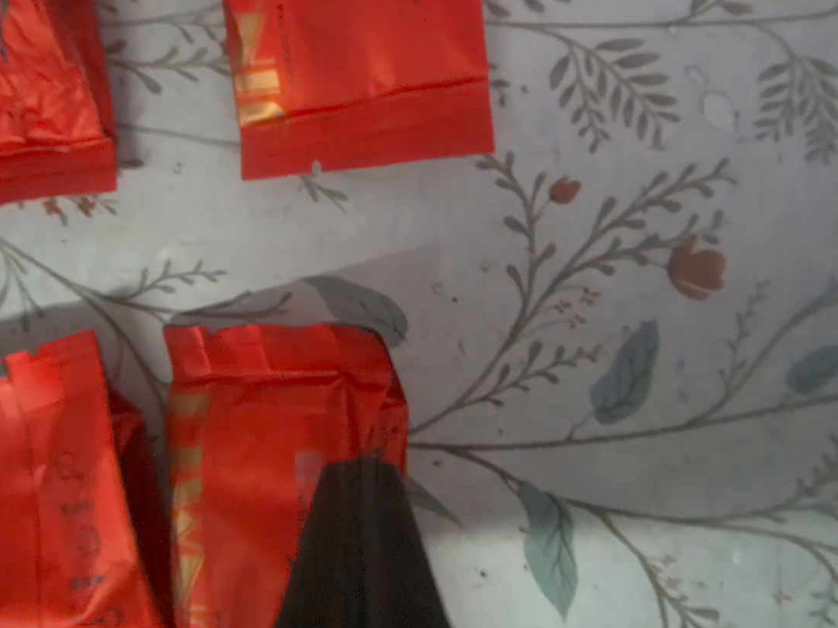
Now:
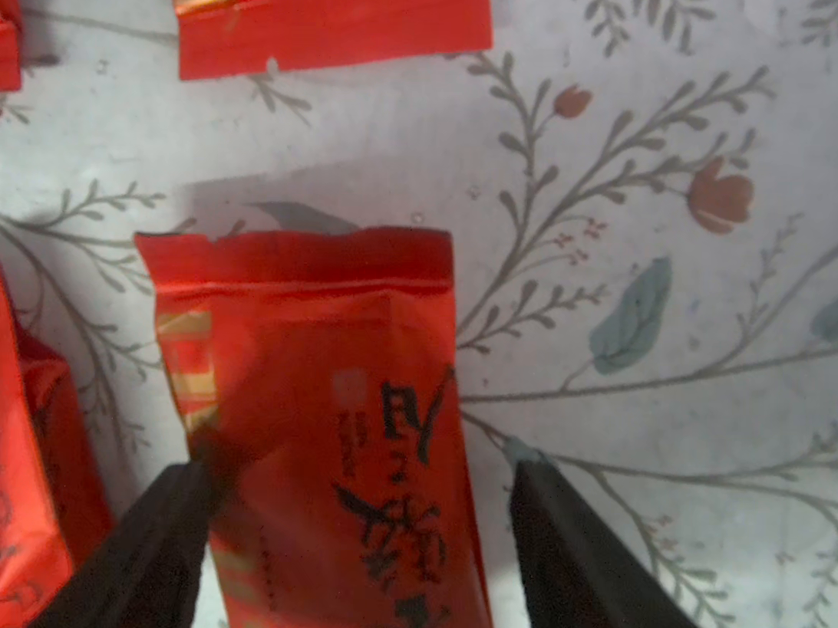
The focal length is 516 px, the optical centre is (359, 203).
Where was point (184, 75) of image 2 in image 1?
[245, 175]
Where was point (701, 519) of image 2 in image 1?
[701, 559]
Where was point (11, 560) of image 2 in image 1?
[98, 587]
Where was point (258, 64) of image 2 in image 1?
[305, 165]
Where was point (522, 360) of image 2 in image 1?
[531, 411]
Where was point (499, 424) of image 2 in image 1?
[514, 470]
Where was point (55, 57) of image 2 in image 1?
[140, 160]
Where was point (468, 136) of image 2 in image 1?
[478, 219]
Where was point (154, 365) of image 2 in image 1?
hidden
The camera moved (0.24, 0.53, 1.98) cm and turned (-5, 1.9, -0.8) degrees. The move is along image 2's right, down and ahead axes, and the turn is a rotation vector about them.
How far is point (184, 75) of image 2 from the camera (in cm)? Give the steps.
Same point in image 1: (245, 175)
Lens distortion: small, but non-square pixels can throw off triangulation
Depth by eye ≈ 9.1 cm
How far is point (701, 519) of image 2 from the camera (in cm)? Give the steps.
Same point in image 1: (701, 559)
Lens distortion: small, but non-square pixels can throw off triangulation
Depth by eye ≈ 10.5 cm
